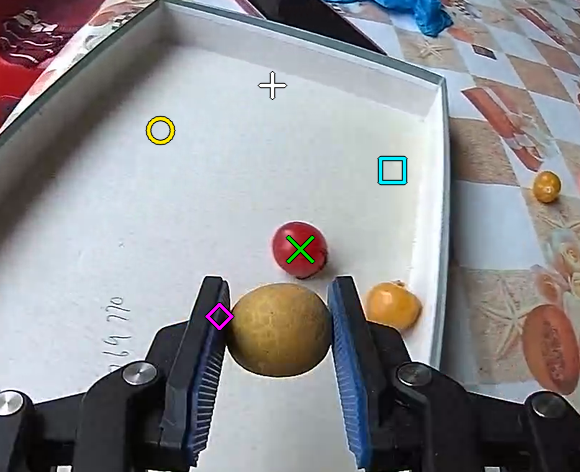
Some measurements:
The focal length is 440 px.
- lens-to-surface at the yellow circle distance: 24.0 centimeters.
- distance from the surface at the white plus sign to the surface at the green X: 14.5 centimeters.
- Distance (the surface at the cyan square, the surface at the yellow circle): 13.7 centimeters.
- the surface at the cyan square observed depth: 25.5 centimeters.
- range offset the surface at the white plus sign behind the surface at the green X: 9.8 centimeters.
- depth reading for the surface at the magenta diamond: 10.7 centimeters.
